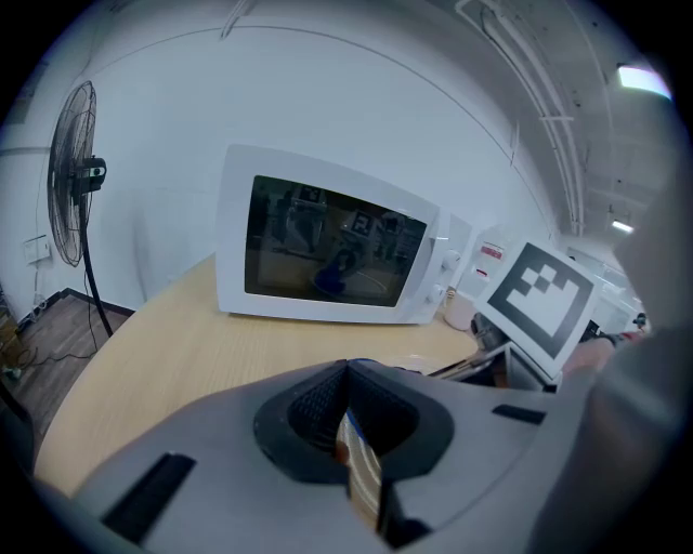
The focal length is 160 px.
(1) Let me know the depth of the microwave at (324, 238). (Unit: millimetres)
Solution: 226 millimetres
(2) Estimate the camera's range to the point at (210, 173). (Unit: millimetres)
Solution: 603 millimetres
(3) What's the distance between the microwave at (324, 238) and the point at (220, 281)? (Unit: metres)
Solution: 0.165 metres
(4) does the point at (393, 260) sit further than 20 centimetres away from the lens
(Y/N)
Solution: Y
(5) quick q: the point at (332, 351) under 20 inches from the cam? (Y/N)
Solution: Y
